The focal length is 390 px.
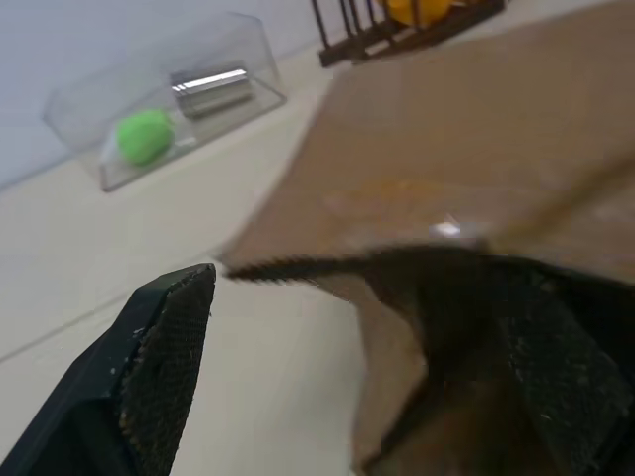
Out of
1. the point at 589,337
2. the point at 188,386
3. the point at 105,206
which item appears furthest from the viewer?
the point at 105,206

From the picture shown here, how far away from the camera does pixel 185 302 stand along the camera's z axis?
0.082 m

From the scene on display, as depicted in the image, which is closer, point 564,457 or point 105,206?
point 564,457

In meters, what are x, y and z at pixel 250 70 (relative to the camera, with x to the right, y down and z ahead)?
(-0.081, -0.208, 0.475)

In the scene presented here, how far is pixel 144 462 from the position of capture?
0.209ft

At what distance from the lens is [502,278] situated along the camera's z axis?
0.085 metres

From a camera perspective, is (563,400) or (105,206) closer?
(563,400)

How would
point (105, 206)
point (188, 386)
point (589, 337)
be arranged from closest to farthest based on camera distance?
point (589, 337) → point (188, 386) → point (105, 206)

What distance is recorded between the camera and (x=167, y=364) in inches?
2.83

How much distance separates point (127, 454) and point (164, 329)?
0.020 meters

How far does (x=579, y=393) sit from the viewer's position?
6.4 centimetres

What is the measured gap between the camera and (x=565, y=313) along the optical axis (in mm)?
65

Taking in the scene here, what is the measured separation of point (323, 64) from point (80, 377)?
51.0 centimetres

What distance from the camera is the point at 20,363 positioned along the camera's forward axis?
0.261 metres

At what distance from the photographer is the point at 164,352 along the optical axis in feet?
0.231

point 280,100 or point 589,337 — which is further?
point 280,100

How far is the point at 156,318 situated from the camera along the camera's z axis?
0.069m

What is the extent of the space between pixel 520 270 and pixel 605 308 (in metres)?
0.018

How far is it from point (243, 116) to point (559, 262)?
1.422 ft

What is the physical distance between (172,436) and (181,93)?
47.9cm

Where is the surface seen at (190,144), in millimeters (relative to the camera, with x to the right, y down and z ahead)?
(-142, -110, 442)

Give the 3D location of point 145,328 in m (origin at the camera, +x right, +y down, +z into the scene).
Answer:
(-0.029, 0.015, 0.066)
